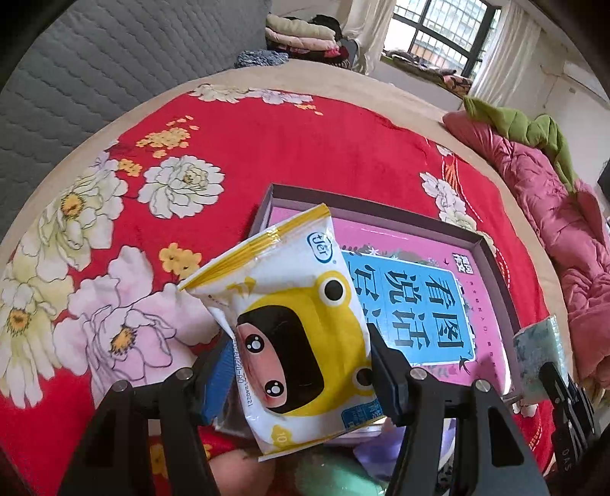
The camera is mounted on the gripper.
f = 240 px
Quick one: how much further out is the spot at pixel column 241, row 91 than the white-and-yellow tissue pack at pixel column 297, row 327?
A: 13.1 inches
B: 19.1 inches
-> A
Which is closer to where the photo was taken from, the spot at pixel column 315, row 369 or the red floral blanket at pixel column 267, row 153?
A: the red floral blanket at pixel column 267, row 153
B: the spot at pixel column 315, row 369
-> B
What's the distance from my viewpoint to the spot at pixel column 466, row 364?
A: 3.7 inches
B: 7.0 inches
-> B
